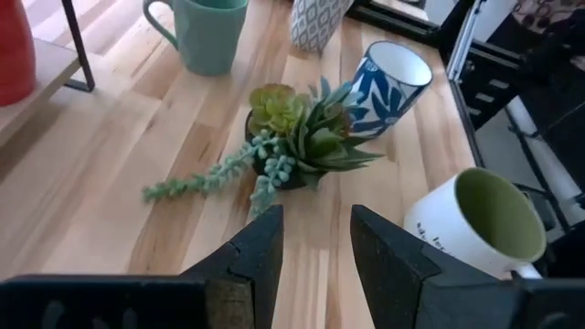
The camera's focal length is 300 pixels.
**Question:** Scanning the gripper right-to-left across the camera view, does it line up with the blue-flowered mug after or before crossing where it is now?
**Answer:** before

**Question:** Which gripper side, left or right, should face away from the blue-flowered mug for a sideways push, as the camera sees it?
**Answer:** left

